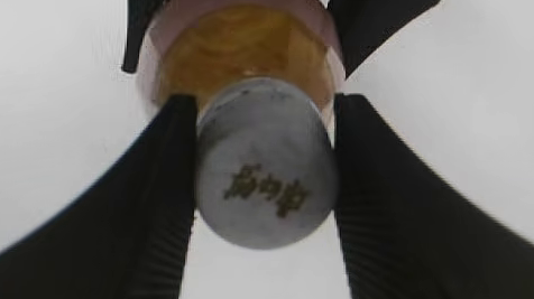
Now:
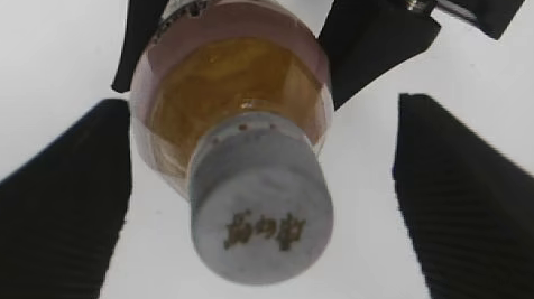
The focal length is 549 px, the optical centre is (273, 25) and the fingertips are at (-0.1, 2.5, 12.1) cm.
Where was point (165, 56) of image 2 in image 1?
[165, 30]
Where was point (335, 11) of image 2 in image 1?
out of view
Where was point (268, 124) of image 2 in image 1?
[271, 88]
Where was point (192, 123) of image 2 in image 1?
[195, 93]
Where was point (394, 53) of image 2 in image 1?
[404, 10]
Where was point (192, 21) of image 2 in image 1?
out of view
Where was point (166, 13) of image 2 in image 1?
out of view
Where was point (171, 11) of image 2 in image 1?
out of view
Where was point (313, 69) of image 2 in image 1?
[317, 32]
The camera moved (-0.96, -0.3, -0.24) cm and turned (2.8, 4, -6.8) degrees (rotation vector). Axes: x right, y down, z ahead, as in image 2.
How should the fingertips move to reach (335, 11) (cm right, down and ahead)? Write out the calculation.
Same point in image 1: out of view, so can't triangulate
Depth by eye ≈ 19.4 cm
Right of the camera = (x − centre x) × depth ÷ focal length = (335 − 273) × 19.4 ÷ 549 = 2.2 cm
Down from the camera = (y − centre y) × depth ÷ focal length = (11 − 25) × 19.4 ÷ 549 = -0.5 cm
From the fingertips = (right, down, depth) − fingertips = (2.2, -0.5, 19.4) − (-0.1, 2.5, 12.1) = (2.3, -3.0, 7.3) cm
Between the fingers? no
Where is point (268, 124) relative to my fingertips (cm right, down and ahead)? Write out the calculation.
Same point in image 1: (271, 88)
Lens distortion: small
With the camera's turn undone = (271, 88) rotated by (-2.8, -4, 6.8) degrees = (223, 113)
Disparity in x = 223 − 268 = -45 px
Pixels from centre = 223 − 273 = -50 px
Depth = (focal length × move right − pixels from centre × move ahead) ÷ disparity = (549 × (-0.96) − (-50) × (-0.24)) ÷ (-45) = (-527.04 − 12) ÷ (-45) = -539.04 ÷ (-45) = 12.0 cm
Right of the camera = (x − centre x) × depth ÷ focal length = (268 − 273) × 12.0 ÷ 549 = -0.1 cm
Down from the camera = (y − centre y) × depth ÷ focal length = (124 − 25) × 12.0 ÷ 549 = 2.2 cm
From the fingertips = (right, down, depth) − fingertips = (-0.1, 2.2, 12.0) − (-0.1, 2.5, 12.1) = (0.0, -0.3, -0.1) cm
Between the fingers? yes
